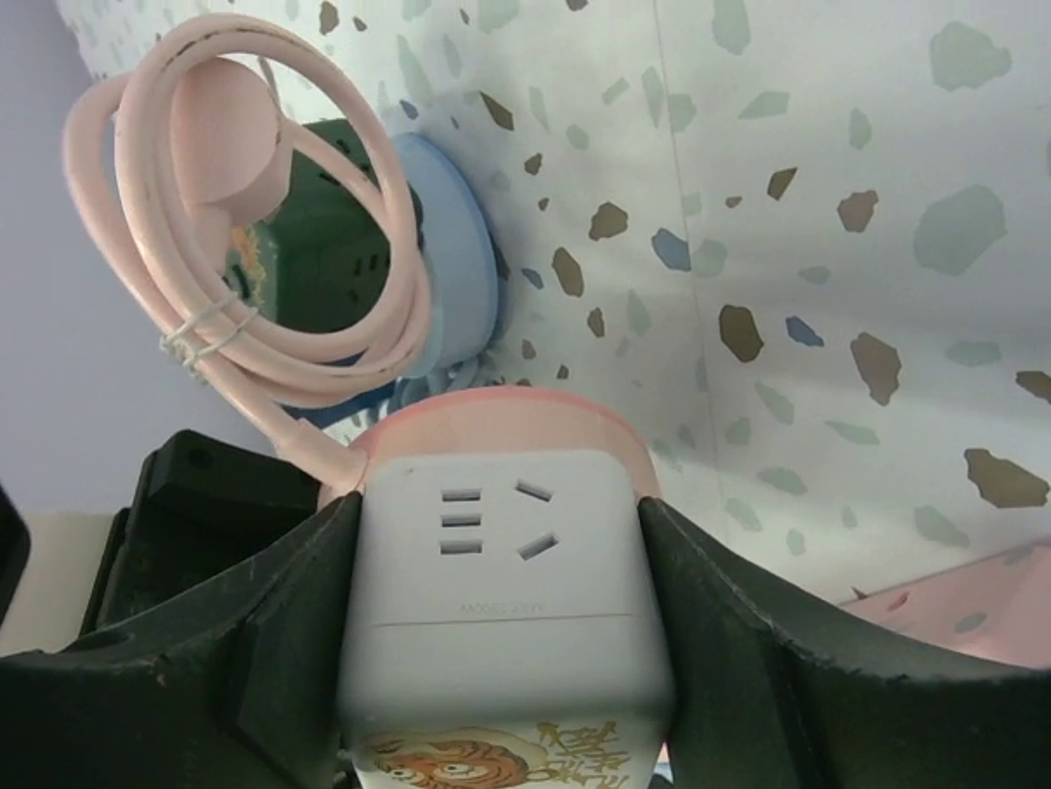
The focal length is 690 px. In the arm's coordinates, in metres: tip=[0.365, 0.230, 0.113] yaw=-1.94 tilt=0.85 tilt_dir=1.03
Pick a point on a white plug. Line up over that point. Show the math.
White plug: pixel (505, 692)
Where the gripper would land: (598, 444)
Gap right in the picture ≈ 0.034 m (as if seen from straight overhead; perspective puts the point's pixel left of the landing spot)
Gap up in the picture ≈ 0.006 m (as if seen from straight overhead; perspective puts the point's pixel below the landing spot)
Picture right, in the arm's axes = (cos(yaw), sin(yaw)) = (cos(-1.94), sin(-1.94)) = (-0.361, -0.933)
Picture up, in the arm's axes = (-sin(yaw), cos(yaw)) = (0.933, -0.361)
Move = gap right × picture right + gap up × picture up = 0.034 × (-0.361, -0.933) + 0.006 × (0.933, -0.361) = (-0.007, -0.034) m
New position = tip + move = (0.365, 0.230) + (-0.007, -0.034) = (0.358, 0.196) m
Distance to move = √((-0.007)² + (-0.034)²) = 0.035 m
Lined up to begin with (within 0.02 m)? 0.035 ≥ 0.02, so no
